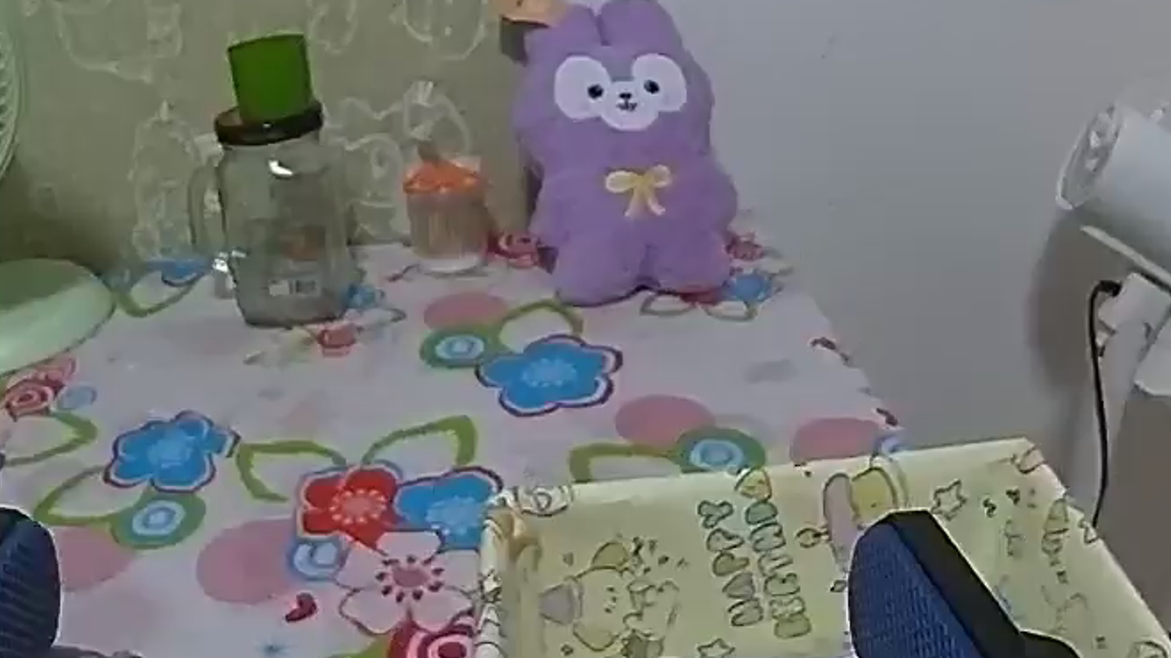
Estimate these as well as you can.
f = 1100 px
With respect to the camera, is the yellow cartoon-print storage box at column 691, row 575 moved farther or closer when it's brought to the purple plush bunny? Farther
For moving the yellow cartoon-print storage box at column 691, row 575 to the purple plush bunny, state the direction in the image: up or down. Up
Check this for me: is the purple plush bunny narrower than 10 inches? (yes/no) Yes
